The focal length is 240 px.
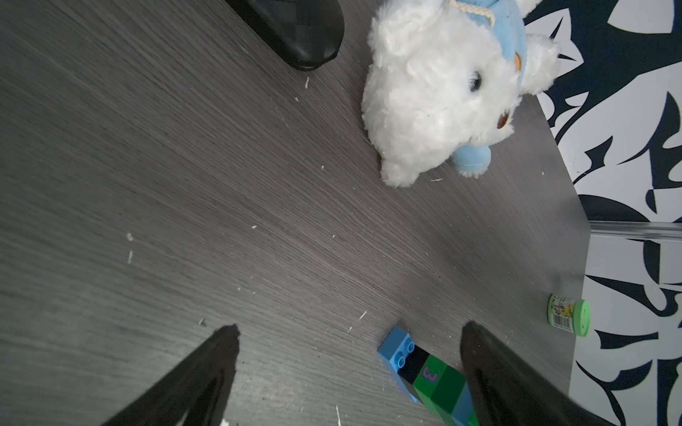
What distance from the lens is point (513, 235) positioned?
416mm

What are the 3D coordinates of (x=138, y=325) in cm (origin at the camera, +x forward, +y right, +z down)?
(13.9, -12.2, 6.6)

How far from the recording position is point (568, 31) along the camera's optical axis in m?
0.414

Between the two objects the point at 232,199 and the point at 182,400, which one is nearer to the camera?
the point at 182,400

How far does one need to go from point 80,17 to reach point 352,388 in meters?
0.309

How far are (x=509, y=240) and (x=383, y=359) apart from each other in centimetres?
30.9

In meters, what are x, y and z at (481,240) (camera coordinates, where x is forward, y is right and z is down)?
(0.355, 0.199, 0.049)

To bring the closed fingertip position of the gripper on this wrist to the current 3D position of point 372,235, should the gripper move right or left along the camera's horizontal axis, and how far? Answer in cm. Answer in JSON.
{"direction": "right", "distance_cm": 2.5}

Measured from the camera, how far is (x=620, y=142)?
1.745 ft

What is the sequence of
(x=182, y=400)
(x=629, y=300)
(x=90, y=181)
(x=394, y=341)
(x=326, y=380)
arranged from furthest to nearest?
(x=629, y=300) → (x=394, y=341) → (x=326, y=380) → (x=90, y=181) → (x=182, y=400)

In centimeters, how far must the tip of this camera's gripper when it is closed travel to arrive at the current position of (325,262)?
11.5

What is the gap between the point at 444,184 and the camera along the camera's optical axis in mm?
305

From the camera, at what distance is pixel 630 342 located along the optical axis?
23.45 inches

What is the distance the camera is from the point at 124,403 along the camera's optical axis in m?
0.135

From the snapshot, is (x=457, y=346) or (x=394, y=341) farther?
(x=457, y=346)

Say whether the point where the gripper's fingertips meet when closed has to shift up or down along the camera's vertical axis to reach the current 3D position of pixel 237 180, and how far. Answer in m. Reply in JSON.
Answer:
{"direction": "up", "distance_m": 0.067}

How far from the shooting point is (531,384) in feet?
0.200

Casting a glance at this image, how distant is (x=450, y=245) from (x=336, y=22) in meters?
0.264

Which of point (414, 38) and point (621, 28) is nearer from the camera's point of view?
point (414, 38)

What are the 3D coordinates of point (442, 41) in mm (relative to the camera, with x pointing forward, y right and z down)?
(154, 62, -99)

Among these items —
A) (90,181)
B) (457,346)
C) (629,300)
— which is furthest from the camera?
(629,300)

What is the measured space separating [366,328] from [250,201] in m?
0.156

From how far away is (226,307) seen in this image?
0.164m

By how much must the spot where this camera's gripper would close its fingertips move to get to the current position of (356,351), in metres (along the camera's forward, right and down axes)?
(0.130, 0.009, 0.079)

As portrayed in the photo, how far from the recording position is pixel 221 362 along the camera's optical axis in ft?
0.297

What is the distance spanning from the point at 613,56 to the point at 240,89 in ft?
2.046

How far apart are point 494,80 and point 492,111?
20mm
